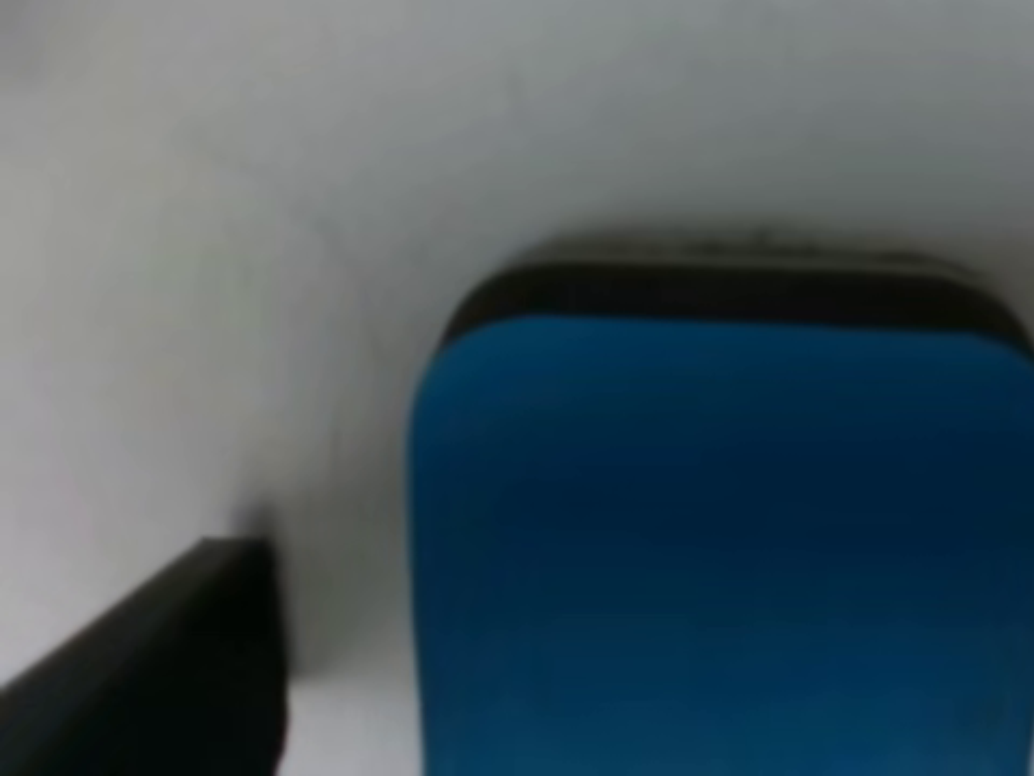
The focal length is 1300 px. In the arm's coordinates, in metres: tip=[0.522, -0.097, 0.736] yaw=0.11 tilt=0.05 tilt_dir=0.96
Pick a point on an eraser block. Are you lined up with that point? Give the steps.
Eraser block: pixel (744, 542)
Where the gripper would land: (738, 601)
Gap right in the picture ≈ -0.001 m
Gap up in the picture ≈ 0.016 m
Picture right, in the arm's axes = (cos(yaw), sin(yaw)) = (cos(0.11), sin(0.11)) = (0.994, 0.110)
Picture up, in the arm's axes = (-sin(yaw), cos(yaw)) = (-0.110, 0.994)
Move = gap right × picture right + gap up × picture up = -0.001 × (0.994, 0.110) + 0.016 × (-0.110, 0.994) = (-0.003, 0.016) m
New position = tip + move = (0.522, -0.097) + (-0.003, 0.016) = (0.519, -0.081) m
Distance to move = √((-0.003)² + 0.016²) = 0.016 m
Lined up (within 0.02 m)? 0.016 < 0.02, so yes
